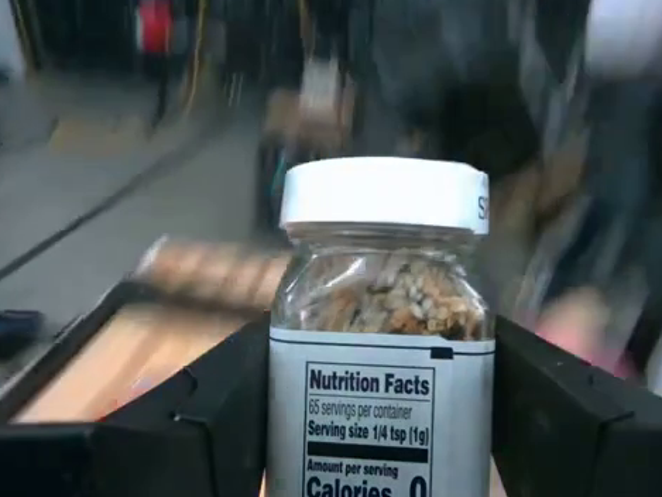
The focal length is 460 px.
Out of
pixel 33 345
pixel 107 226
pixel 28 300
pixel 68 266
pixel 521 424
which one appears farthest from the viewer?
pixel 107 226

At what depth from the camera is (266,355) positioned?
0.089m

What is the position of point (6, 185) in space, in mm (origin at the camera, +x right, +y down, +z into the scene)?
(-2286, -443, 3210)

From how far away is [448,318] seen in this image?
0.083 metres

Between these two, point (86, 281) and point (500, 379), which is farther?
point (86, 281)

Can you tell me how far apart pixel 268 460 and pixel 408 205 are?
5.5 centimetres

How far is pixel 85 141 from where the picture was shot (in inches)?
160.30

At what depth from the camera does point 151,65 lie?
459.2 cm

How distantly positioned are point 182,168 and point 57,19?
2.471 metres

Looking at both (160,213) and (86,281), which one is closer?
(86,281)

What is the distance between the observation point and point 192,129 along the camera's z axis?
14.268ft

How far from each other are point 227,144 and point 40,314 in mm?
2477

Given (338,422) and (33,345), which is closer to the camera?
(338,422)

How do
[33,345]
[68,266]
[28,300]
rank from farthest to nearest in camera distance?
[68,266], [28,300], [33,345]

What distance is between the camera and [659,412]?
0.197 ft

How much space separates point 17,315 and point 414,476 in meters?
2.418

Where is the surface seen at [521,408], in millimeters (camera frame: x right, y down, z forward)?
(34, 28, 80)

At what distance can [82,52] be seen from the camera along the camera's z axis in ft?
15.373

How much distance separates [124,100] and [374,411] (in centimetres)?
519.5

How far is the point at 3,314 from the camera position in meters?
2.024

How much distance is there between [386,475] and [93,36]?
554.8 centimetres

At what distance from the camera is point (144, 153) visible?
3.882m

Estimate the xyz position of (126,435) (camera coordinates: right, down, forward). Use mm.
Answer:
(-19, 17, 42)
